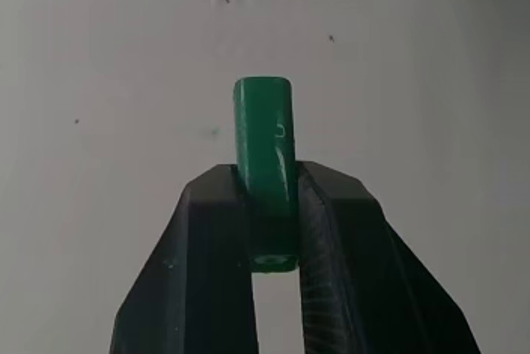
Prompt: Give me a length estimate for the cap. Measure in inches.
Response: 1.3 inches.

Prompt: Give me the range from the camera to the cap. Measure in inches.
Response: 3.8 inches.

